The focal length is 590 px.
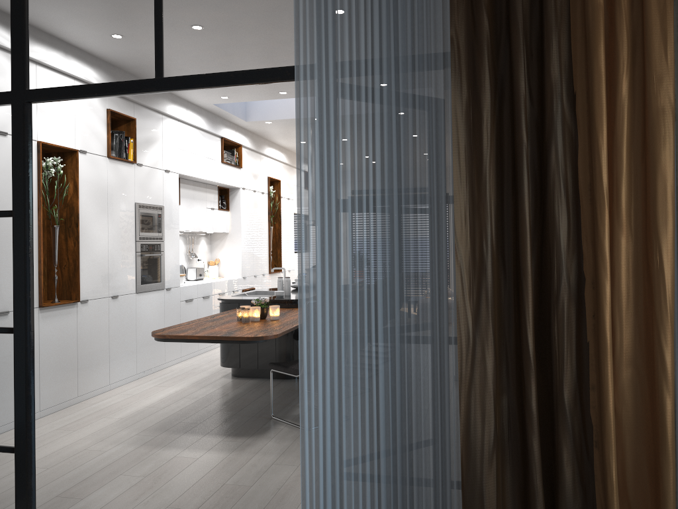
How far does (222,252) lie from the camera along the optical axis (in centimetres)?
948

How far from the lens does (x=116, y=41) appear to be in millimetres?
2469

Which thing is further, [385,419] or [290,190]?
[290,190]

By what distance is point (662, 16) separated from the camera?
5.56 feet

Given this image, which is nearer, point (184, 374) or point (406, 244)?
point (406, 244)

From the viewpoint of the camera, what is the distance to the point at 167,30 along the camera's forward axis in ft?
7.92

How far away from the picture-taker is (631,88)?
173 centimetres

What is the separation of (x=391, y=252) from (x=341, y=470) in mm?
751

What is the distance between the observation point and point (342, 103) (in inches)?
78.1

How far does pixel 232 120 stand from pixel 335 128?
7.15m

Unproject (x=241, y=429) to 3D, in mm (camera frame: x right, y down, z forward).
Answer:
(-778, 1511, 4673)

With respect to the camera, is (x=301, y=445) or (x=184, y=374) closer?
(x=301, y=445)

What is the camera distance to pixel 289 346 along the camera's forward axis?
623 cm

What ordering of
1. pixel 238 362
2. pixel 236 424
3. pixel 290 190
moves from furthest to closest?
pixel 290 190
pixel 238 362
pixel 236 424

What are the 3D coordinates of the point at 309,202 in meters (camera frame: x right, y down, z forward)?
(-0.10, -0.12, 1.99)

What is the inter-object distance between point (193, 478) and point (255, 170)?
272 inches

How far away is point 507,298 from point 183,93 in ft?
20.6

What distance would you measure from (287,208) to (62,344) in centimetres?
671

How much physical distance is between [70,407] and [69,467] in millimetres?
1608

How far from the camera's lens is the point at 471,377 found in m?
1.71

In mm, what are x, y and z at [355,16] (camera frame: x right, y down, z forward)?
(57, -751, 1981)

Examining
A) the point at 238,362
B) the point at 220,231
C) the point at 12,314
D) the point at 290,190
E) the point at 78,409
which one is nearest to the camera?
the point at 12,314

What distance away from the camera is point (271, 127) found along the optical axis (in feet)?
30.8
